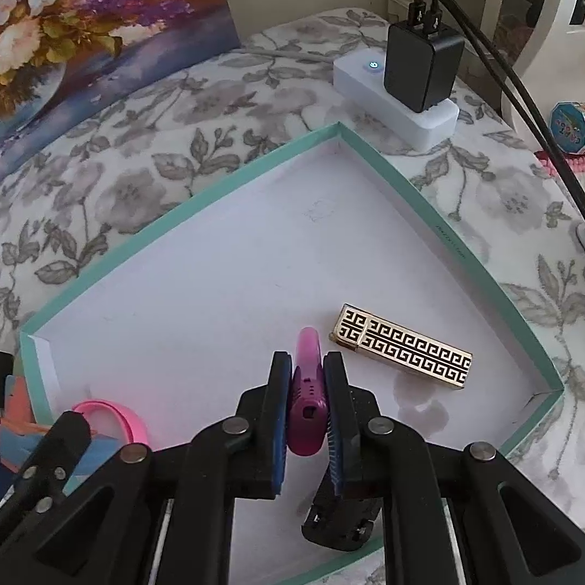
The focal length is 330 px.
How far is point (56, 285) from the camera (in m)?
0.23
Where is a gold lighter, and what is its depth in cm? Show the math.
Pixel: (358, 330)
Endpoints: (395, 364), (409, 329)
Span in the image = √((409 - 395)² + (364 - 329)²) = 38 px
Real span ≈ 2.0 cm
Depth = focal length × real span / span in the image = 330 × 2.0 / 38 = 17.4 cm
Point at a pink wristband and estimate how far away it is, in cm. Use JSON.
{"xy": [132, 426], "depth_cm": 16.8}
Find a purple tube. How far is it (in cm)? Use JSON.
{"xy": [307, 413], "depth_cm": 9.0}
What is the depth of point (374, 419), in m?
0.08
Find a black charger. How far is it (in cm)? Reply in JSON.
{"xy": [424, 51], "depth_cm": 17.2}
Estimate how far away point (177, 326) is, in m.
0.21
